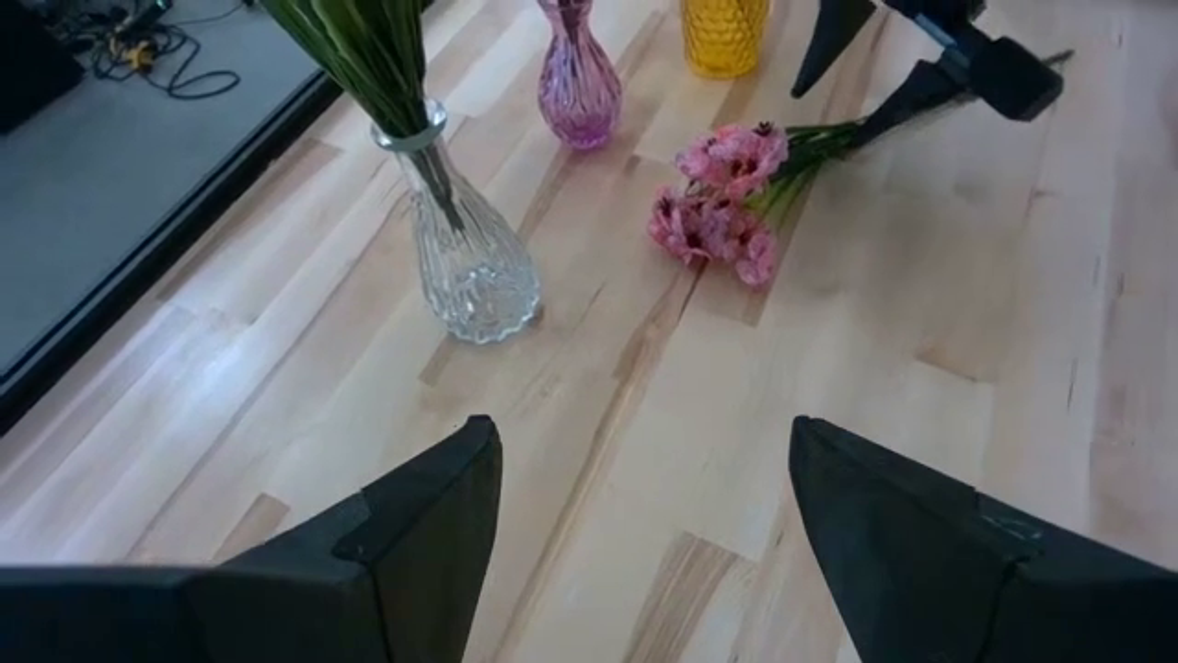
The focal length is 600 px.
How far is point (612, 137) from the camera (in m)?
0.454
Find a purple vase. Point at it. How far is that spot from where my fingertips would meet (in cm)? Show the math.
Where the fingertips would meet: pixel (649, 441), depth ≈ 11.0 cm
Purple vase: pixel (580, 100), depth ≈ 41.0 cm
Forward = object depth - fingertip depth = 41.0 - 11.0 = 30.0 cm
Right of the fingertips ≈ -1.9 cm
Down from the fingertips ≈ -18.2 cm
Total distance = √(forward² + right² + down²) = √(30.0² + (-1.9)² + (-18.2)²) = 35.1 cm
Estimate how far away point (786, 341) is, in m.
0.349
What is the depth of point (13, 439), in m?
0.370
